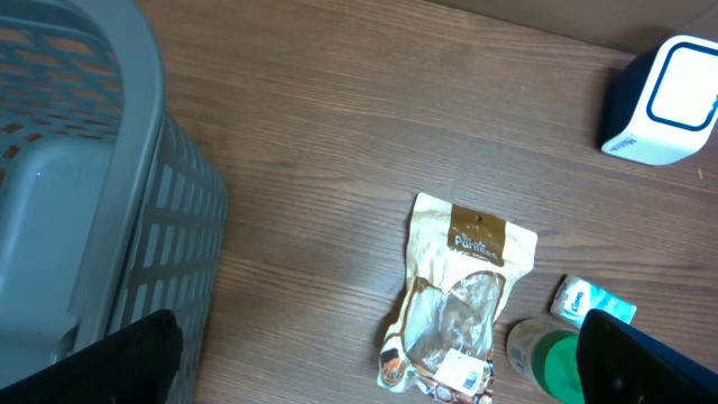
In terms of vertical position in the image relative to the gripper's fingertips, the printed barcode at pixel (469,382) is further down.
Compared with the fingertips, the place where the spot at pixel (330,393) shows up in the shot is lower.
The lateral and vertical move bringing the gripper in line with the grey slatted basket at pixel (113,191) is 10.5 cm left and 0.9 cm up.
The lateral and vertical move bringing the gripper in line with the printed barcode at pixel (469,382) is 11.7 cm right and 27.0 cm down.
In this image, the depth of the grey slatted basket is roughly 15.5 cm.
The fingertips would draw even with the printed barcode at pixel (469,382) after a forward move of 19.3 cm.
